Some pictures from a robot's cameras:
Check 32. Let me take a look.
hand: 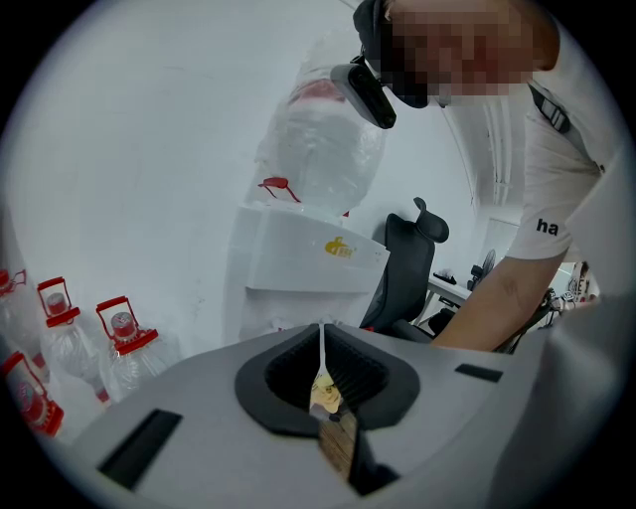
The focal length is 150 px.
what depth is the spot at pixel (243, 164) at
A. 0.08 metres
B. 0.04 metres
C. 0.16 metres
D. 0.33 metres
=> D
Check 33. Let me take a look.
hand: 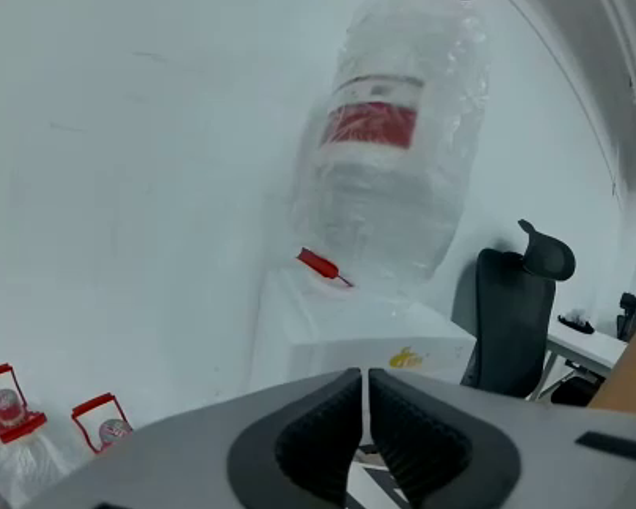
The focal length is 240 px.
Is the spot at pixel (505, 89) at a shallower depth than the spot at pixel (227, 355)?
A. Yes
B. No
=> B
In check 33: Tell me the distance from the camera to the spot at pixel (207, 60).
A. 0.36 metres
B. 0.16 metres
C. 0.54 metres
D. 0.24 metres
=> A
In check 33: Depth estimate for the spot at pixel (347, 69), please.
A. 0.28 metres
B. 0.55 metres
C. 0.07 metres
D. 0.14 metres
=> A
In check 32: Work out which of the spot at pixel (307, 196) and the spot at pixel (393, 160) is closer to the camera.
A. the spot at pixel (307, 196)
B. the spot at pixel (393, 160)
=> A
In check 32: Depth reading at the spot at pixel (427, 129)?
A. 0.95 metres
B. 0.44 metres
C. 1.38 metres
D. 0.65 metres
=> D
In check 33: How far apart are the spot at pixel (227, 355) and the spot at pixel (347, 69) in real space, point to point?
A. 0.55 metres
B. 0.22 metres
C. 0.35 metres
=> A
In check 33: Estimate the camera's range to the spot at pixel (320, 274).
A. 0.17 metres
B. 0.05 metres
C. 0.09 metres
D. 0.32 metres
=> D
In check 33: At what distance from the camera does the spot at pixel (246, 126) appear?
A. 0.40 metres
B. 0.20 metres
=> A
